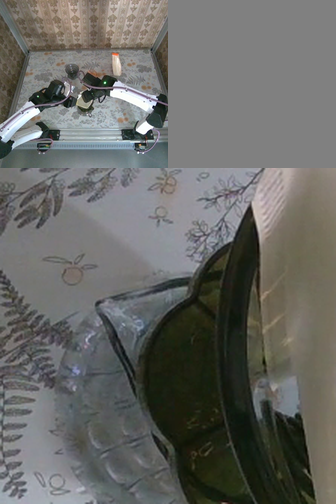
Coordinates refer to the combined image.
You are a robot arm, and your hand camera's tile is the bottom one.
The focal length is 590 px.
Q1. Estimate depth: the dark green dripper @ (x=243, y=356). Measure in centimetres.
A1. 9.7 centimetres

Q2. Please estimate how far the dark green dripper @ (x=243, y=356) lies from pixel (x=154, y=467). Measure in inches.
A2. 6.9 inches

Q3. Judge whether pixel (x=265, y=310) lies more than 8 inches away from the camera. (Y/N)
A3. N

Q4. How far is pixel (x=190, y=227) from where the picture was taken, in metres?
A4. 0.286 metres

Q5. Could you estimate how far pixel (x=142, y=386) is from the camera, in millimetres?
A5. 166 millimetres

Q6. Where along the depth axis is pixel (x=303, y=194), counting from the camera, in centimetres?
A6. 9.1 centimetres

